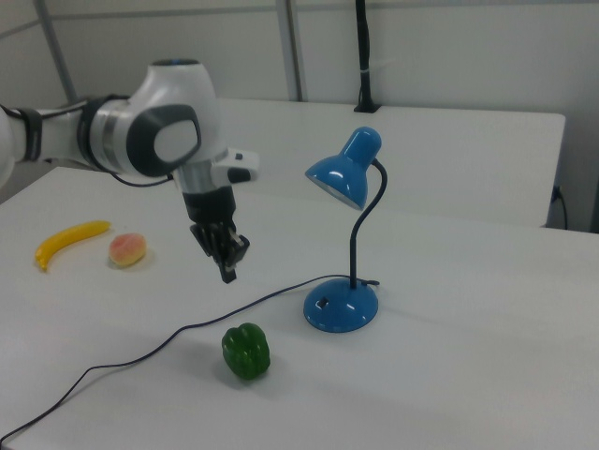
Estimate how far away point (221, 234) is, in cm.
86.8
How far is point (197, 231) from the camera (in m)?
0.927
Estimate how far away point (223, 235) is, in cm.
86.6
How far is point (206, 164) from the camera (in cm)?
79.8
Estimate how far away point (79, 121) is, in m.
0.743
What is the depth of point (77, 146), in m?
0.748
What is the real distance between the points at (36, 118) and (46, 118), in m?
0.016
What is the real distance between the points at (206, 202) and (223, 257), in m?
0.108
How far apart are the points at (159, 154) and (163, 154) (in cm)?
0.6
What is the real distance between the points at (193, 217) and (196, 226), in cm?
8.0
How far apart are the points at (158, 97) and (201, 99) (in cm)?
6.4
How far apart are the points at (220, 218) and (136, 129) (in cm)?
20.5
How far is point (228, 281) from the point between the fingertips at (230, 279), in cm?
1.1
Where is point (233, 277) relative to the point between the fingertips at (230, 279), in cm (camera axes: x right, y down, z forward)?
0.6, -0.6, -1.4
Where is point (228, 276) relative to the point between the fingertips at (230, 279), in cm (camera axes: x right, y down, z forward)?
-0.1, -0.8, -1.7
